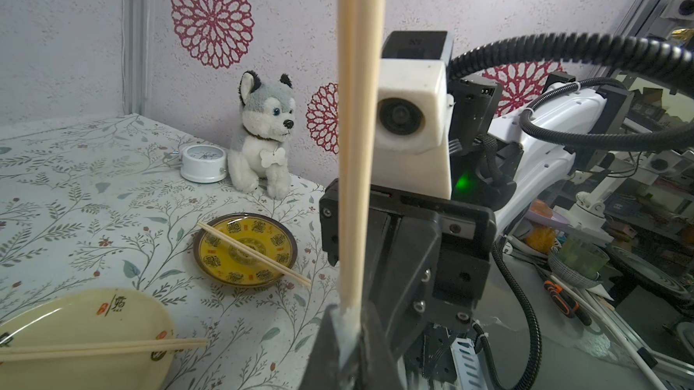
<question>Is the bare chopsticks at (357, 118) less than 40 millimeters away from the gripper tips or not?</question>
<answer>no</answer>
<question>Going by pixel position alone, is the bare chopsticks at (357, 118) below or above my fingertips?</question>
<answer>above</answer>
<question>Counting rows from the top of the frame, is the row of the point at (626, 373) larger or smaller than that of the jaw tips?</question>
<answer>larger</answer>
